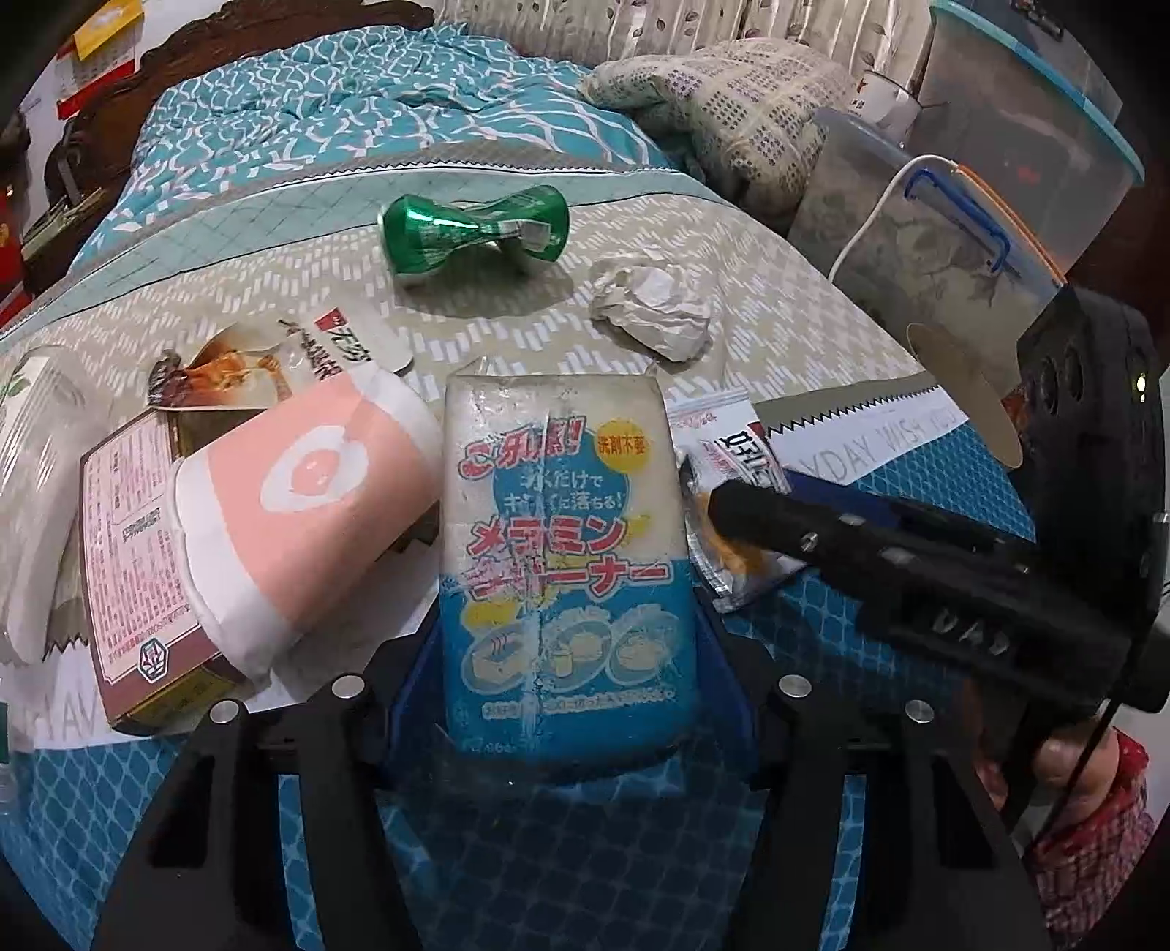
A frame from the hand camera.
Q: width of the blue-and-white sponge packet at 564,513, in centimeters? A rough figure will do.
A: The blue-and-white sponge packet at 564,513: about 6 centimeters.
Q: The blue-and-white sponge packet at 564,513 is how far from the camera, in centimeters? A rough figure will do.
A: 10 centimeters.
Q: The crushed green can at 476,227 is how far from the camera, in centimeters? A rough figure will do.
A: The camera is 19 centimeters from the crushed green can at 476,227.
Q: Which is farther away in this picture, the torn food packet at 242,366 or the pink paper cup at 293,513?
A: That's the torn food packet.
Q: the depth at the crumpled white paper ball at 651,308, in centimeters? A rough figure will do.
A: Roughly 21 centimeters.
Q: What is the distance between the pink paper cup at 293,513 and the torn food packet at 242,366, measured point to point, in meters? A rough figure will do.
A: Around 0.11 meters.
